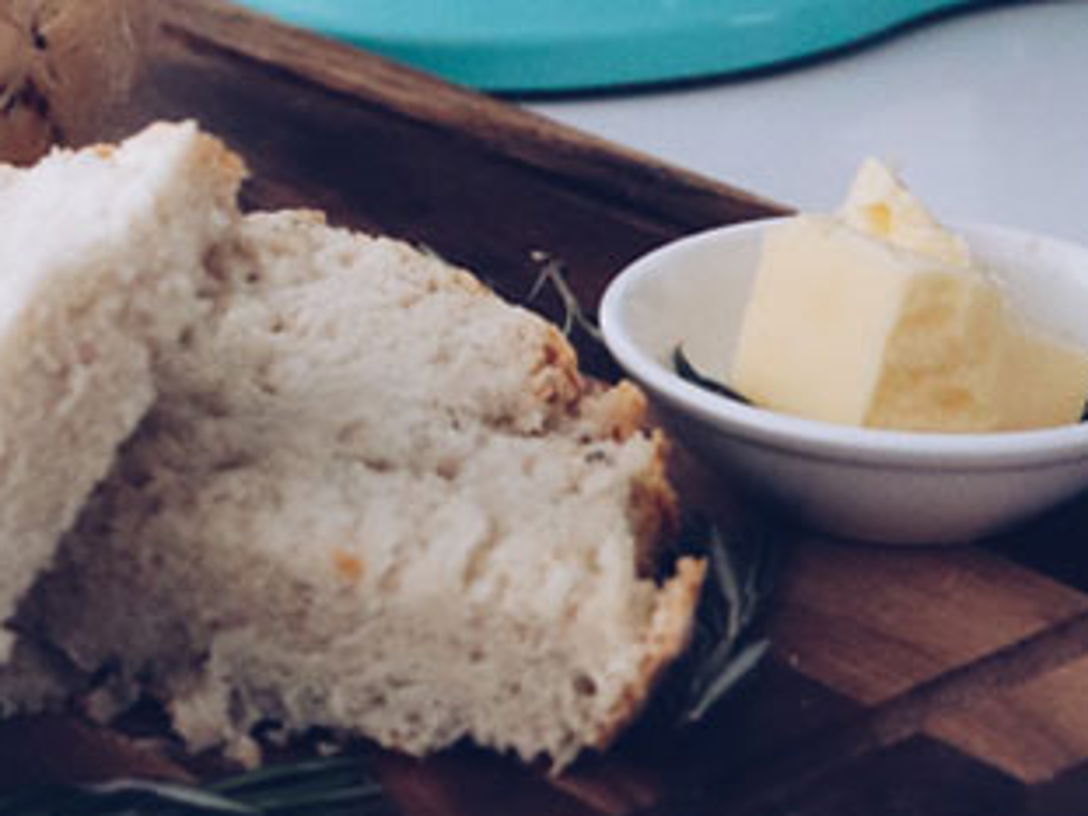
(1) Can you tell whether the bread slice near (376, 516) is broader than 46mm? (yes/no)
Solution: Yes
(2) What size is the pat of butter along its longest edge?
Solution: That's around 50mm.
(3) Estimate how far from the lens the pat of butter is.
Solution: Depth: 589mm.
